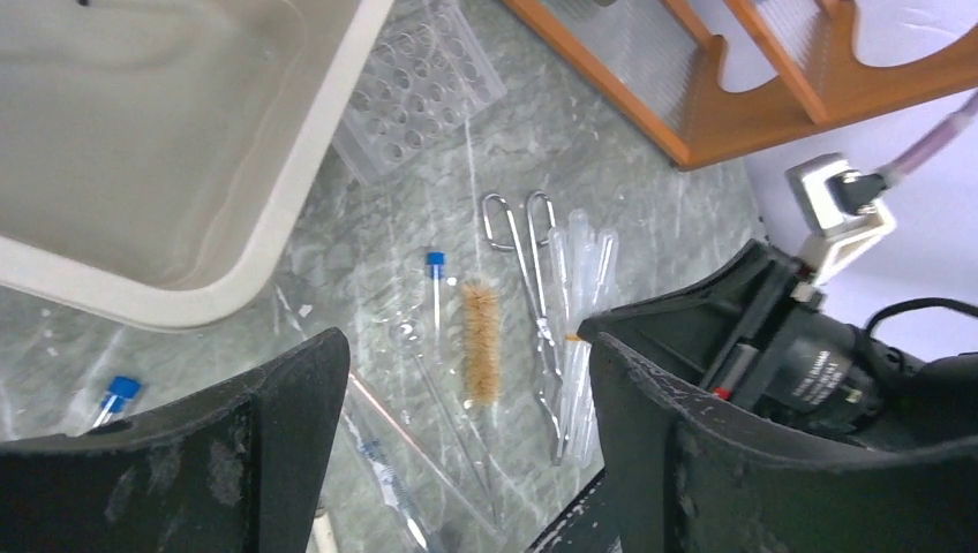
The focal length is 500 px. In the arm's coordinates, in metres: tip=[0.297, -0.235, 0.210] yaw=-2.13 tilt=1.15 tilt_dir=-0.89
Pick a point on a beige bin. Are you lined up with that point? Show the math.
Beige bin: at (174, 97)
Where the gripper would land if lowered vertically: (289, 346)
Offset right in the image ≈ -0.076 m
Offset up in the image ≈ 0.141 m
Image right, in the arm's axes = (cos(yaw), sin(yaw)) = (cos(-2.13), sin(-2.13)) = (-0.531, -0.848)
Image up, in the arm's axes = (-sin(yaw), cos(yaw)) = (0.848, -0.531)
Move = offset right · image right + offset up · image up = -0.076 · (-0.531, -0.848) + 0.141 · (0.848, -0.531) = (0.160, -0.010) m
Goal = tip + move = (0.297, -0.235) + (0.160, -0.010) = (0.457, -0.245) m
Distance to move = √(0.160² + (-0.010)²) = 0.160 m
Lined up (within 0.02 m)? 0.160 ≥ 0.02, so no
